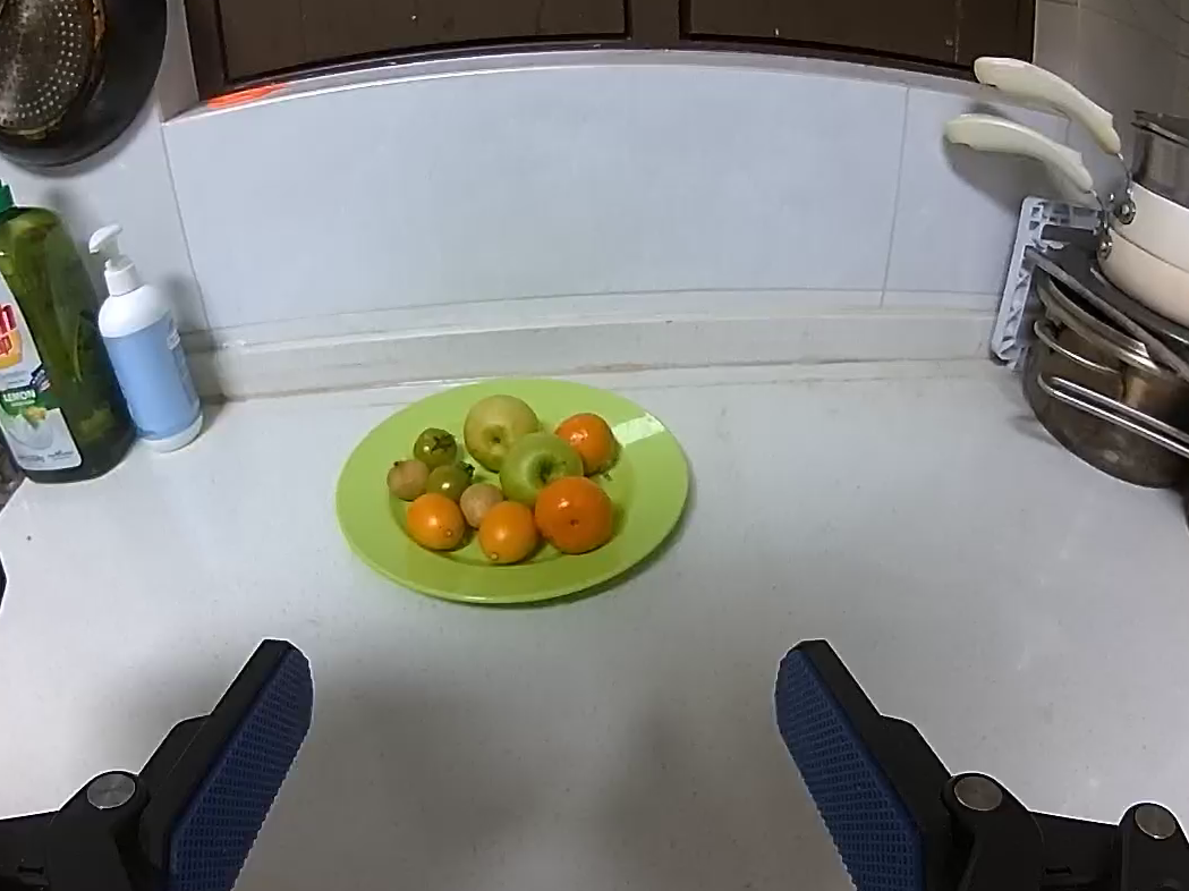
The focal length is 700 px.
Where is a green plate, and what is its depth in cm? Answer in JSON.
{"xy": [650, 477], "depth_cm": 43.5}
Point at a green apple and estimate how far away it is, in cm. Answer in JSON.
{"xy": [499, 422], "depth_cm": 43.9}
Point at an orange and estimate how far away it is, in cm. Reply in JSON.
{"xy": [575, 514], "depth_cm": 37.0}
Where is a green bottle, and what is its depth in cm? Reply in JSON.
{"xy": [20, 288], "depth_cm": 38.8}
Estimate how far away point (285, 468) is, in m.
0.488
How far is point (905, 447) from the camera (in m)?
0.471
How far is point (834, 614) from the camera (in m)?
0.351
